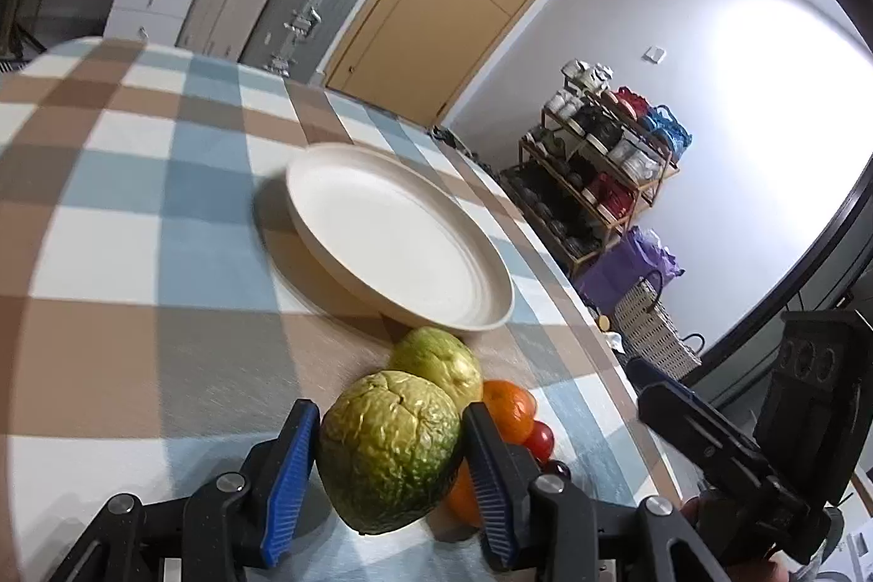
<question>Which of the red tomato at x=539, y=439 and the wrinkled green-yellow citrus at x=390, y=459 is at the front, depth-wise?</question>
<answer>The wrinkled green-yellow citrus is closer.</answer>
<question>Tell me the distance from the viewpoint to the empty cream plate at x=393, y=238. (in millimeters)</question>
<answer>The depth is 288 millimeters.</answer>
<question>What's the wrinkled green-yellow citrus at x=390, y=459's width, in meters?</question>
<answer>That'd be about 0.042 meters.</answer>
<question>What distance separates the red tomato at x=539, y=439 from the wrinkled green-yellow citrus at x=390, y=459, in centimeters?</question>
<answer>My estimate is 11.0 centimeters.</answer>
